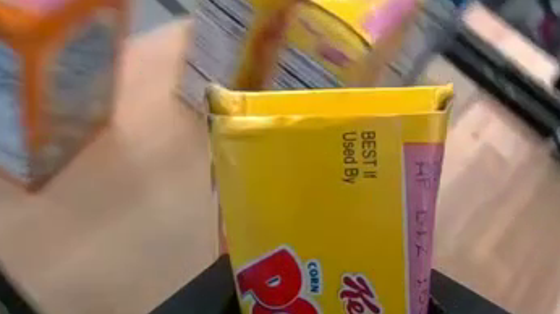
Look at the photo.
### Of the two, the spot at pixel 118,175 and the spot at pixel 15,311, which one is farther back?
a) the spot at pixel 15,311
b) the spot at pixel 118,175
b

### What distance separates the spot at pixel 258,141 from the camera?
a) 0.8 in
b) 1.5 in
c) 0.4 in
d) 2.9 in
d

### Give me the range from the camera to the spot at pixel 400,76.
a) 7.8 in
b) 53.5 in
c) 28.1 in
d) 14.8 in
d

